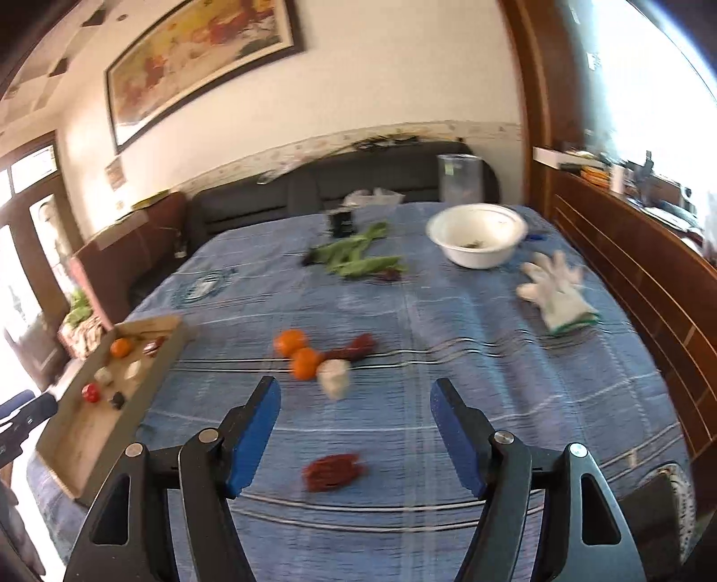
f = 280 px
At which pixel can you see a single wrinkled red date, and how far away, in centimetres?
column 334, row 471, 16.6 centimeters
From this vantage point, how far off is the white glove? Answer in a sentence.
The white glove sits about 25.9 centimeters away.
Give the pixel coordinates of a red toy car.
This photo doesn't show any red toy car.
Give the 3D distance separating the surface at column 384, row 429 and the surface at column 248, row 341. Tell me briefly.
About 20.8 centimeters.
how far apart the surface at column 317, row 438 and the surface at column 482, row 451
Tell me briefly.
~17.4 centimeters
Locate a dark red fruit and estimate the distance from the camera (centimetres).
column 359, row 346, 27.7 centimeters
